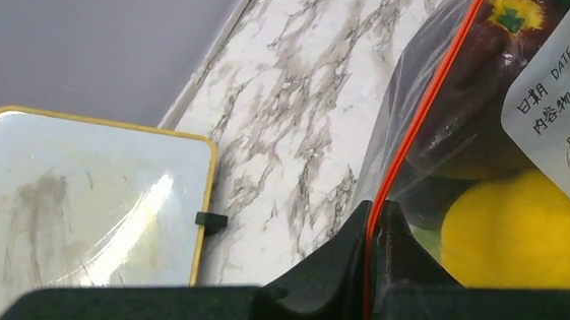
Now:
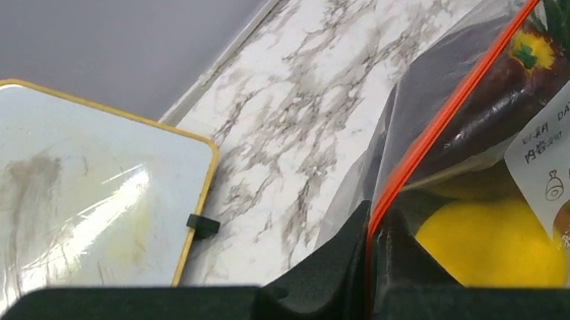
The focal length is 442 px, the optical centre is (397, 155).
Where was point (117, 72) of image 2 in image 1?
[109, 84]
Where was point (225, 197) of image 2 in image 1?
[230, 191]
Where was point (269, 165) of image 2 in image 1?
[268, 153]
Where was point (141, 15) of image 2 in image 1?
[122, 23]
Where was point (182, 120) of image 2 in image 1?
[180, 121]
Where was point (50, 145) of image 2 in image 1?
[53, 165]
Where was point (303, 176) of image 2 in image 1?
[301, 160]
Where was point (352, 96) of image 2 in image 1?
[339, 73]
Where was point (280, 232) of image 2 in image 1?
[286, 217]
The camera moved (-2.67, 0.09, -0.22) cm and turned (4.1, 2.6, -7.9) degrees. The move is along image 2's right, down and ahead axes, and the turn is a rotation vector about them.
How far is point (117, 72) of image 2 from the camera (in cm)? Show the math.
Same point in image 1: (109, 84)
Lens distortion: small
With the camera's turn undone = (109, 84) rotated by (-4.1, -2.6, 7.9) degrees = (94, 74)
Shift in x = 94 - 117 = -23 px
Pixels from centre = 94 - 397 = -303 px
Depth = (focal length * move right - pixels from centre * move ahead) / shift = (442 * (-2.67) - (-303) * (-0.22)) / (-23) = (-1180.14 - 66.66) / (-23) = -1246.8 / (-23) = 54.2 cm
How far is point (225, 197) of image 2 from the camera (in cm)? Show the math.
Same point in image 1: (230, 191)
Lens distortion: small
With the camera's turn undone = (230, 191) rotated by (-4.1, -2.6, 7.9) degrees = (200, 199)
Shift in x = 200 - 225 = -25 px
Pixels from centre = 200 - 397 = -197 px
Depth = (focal length * move right - pixels from centre * move ahead) / shift = (442 * (-2.67) - (-197) * (-0.22)) / (-25) = (-1180.14 - 43.34) / (-25) = -1223.48 / (-25) = 48.9 cm
